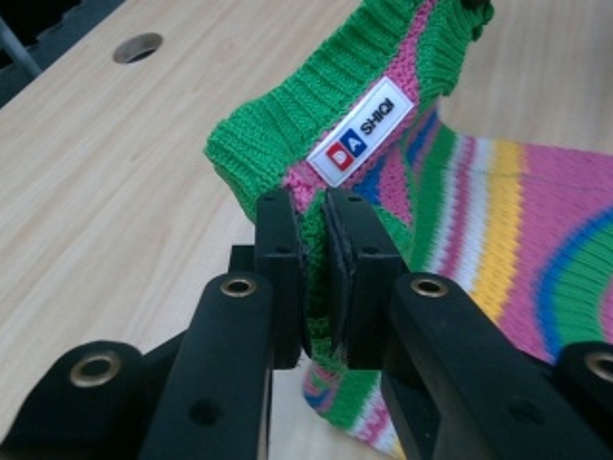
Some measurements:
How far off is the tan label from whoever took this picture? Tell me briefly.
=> I can't see the tan label here.
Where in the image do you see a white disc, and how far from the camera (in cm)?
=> I can't find the white disc in this picture.
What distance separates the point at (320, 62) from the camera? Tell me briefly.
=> I'd estimate 13.0 centimetres.
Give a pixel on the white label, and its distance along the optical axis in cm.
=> (363, 125), 12.9 centimetres
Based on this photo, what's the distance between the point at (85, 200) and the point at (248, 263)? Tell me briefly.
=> It comes to 22.2 centimetres.
